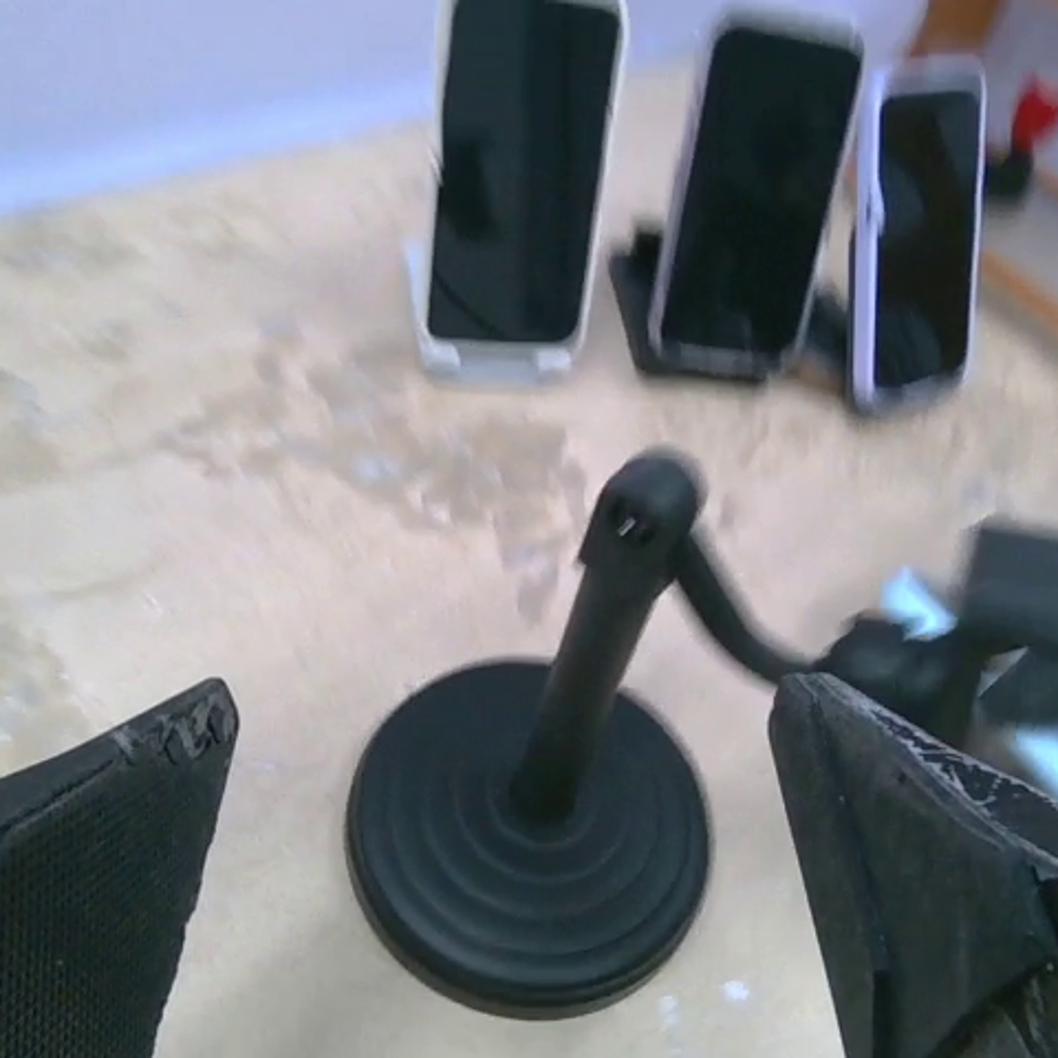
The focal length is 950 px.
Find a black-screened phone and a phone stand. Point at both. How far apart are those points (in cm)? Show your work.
Black-screened phone: pixel (527, 78), depth: about 37.3 cm
Phone stand: pixel (527, 843), depth: about 27.4 cm
Difference in the image plane: about 27.0 cm
Depth difference = 37.3 - 27.4 = 9.9 cm
Total distance = sqrt(difference in the image plane^2 + depth difference^2) = sqrt(27.0^2 + 9.9^2) = 28.8 cm
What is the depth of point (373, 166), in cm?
56.2
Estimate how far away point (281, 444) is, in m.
0.39
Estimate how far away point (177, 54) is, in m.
0.50
